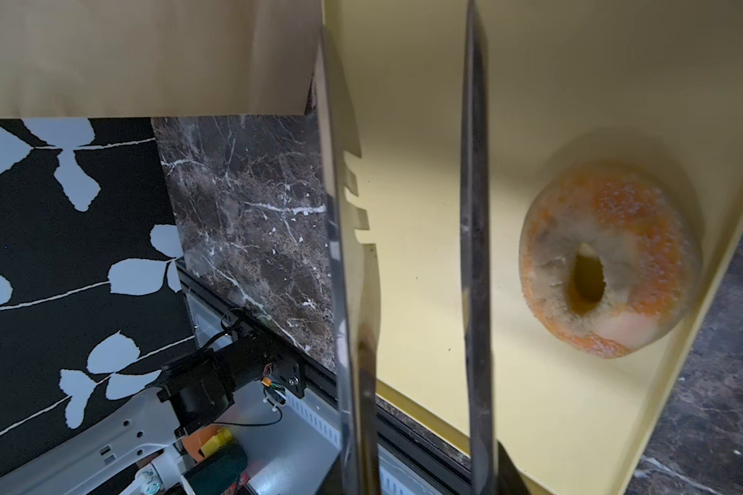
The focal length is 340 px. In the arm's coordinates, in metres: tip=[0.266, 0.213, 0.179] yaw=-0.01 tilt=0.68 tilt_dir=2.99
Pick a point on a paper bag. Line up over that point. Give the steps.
Paper bag: pixel (122, 27)
Going straight down, the gripper lands at: (565, 285)
Offset right in the image ≈ -0.231 m
Offset up in the image ≈ 0.127 m
Image right, in the arm's axes = (cos(yaw), sin(yaw)) = (cos(-0.01), sin(-0.01)) = (1.000, -0.010)
Image up, in the arm's axes = (-sin(yaw), cos(yaw)) = (0.010, 1.000)
Move = offset right × image right + offset up × image up = -0.231 × (1.000, -0.010) + 0.127 × (0.010, 1.000) = (-0.230, 0.129) m
New position = tip + move = (0.266, 0.213) + (-0.230, 0.129) = (0.036, 0.342) m
Length of the move = √((-0.230)² + 0.129²) = 0.264 m
Lined up before the move (within 0.02 m)? 0.264 ≥ 0.02, so no
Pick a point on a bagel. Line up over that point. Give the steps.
Bagel: pixel (611, 261)
Going straight down, the gripper lands at: (565, 285)
Offset right in the image ≈ 0.021 m
Offset up in the image ≈ 0.019 m
Image right, in the arm's axes = (cos(yaw), sin(yaw)) = (cos(-0.01), sin(-0.01)) = (1.000, -0.010)
Image up, in the arm's axes = (-sin(yaw), cos(yaw)) = (0.010, 1.000)
Move = offset right × image right + offset up × image up = 0.021 × (1.000, -0.010) + 0.019 × (0.010, 1.000) = (0.021, 0.019) m
New position = tip + move = (0.266, 0.213) + (0.021, 0.019) = (0.287, 0.232) m
Length of the move = √(0.021² + 0.019²) = 0.028 m
Lined up before the move (within 0.02 m)? 0.028 ≥ 0.02, so no
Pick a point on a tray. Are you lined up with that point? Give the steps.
Tray: pixel (538, 79)
Going straight down, the gripper lands at: (565, 285)
Offset right in the image ≈ -0.038 m
Offset up in the image ≈ 0.101 m
Image right, in the arm's axes = (cos(yaw), sin(yaw)) = (cos(-0.01), sin(-0.01)) = (1.000, -0.010)
Image up, in the arm's axes = (-sin(yaw), cos(yaw)) = (0.010, 1.000)
Move = offset right × image right + offset up × image up = -0.038 × (1.000, -0.010) + 0.101 × (0.010, 1.000) = (-0.037, 0.101) m
New position = tip + move = (0.266, 0.213) + (-0.037, 0.101) = (0.229, 0.314) m
Length of the move = √((-0.037)² + 0.101²) = 0.108 m
Lined up (within 0.02 m)? 0.108 ≥ 0.02, so no
